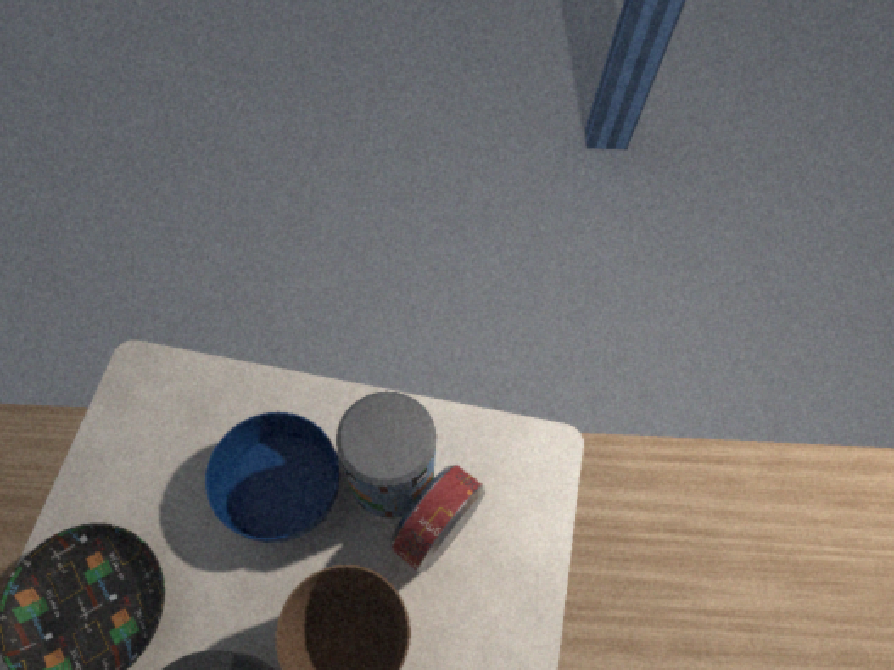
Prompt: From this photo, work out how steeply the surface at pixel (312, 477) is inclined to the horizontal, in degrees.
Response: 0

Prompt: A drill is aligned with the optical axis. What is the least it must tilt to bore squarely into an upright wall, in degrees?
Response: 61

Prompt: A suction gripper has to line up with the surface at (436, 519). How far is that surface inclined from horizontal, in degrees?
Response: 14

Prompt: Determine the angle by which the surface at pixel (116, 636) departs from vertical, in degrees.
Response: 90

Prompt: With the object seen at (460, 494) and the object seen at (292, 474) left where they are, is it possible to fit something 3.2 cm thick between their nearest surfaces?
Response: yep

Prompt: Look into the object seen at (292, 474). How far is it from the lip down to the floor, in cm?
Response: 4.0

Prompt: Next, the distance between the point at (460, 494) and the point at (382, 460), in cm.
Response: 6.6

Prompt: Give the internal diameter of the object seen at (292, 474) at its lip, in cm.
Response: 10.5

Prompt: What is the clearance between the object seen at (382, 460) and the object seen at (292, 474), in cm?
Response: 0.5

